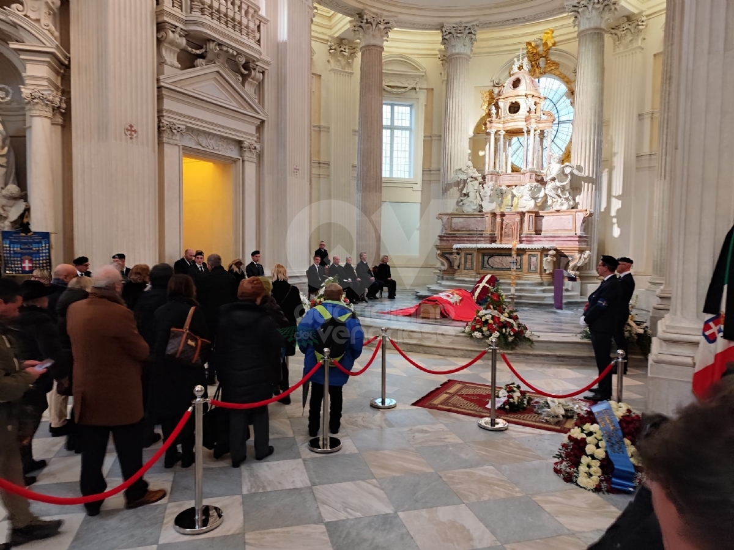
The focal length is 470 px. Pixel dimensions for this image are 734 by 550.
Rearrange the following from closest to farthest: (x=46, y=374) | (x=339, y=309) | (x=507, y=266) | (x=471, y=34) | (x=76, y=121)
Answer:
(x=46, y=374)
(x=339, y=309)
(x=76, y=121)
(x=507, y=266)
(x=471, y=34)

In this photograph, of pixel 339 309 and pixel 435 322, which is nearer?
pixel 339 309

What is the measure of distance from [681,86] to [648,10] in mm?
14929

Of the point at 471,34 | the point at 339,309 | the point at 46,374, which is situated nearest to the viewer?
the point at 46,374

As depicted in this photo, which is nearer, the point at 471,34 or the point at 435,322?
the point at 435,322

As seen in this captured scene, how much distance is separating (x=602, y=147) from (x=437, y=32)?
29.8 ft

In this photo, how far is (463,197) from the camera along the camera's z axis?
16375mm

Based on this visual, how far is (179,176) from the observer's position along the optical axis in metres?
9.90

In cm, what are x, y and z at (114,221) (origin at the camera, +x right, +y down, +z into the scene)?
(-457, -97, 856)

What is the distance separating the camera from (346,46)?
771 inches

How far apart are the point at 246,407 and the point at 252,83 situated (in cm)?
1012

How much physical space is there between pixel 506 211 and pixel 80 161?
11776mm

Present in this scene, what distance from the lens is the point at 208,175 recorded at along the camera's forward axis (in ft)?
40.1

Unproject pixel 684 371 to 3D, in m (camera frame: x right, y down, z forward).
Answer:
(3.14, 0.96, 4.68)

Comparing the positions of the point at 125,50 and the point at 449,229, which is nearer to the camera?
the point at 125,50

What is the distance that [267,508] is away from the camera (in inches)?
142

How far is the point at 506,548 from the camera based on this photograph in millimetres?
3148

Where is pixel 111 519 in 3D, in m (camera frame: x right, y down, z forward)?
(-1.85, 1.77, 3.42)

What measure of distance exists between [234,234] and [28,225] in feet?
14.8

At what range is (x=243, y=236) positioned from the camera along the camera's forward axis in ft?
38.9

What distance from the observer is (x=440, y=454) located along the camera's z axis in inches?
179

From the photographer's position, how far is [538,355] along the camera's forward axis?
27.2 ft

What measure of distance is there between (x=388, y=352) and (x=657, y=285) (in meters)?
6.17
